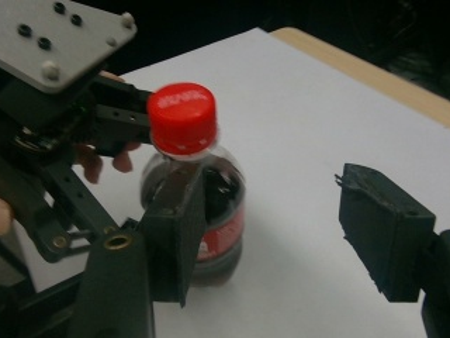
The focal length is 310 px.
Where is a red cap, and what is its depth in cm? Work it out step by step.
Pixel: (180, 104)
Opposite edges: (181, 83), (181, 154)
Span in the image = 154 − 83 = 71 px
Real span ≈ 3.3 cm
Distance from the camera = focal length × real span ÷ span in the image = 310 × 3.3 ÷ 71 = 14.4 cm
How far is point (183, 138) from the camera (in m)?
0.135
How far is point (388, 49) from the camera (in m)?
1.612
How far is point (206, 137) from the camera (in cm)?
14.1
